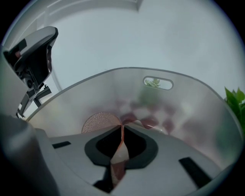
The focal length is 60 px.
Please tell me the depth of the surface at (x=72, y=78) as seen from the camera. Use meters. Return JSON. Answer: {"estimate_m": 0.465}
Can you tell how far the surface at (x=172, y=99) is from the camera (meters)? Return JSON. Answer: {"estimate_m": 0.143}
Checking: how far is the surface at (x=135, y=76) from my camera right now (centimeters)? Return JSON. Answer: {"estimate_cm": 16.8}
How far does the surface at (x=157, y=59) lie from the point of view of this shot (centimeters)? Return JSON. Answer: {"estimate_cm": 36.1}
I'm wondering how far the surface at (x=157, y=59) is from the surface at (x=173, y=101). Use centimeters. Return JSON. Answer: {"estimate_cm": 38.6}
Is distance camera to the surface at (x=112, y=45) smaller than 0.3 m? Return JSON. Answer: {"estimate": false}
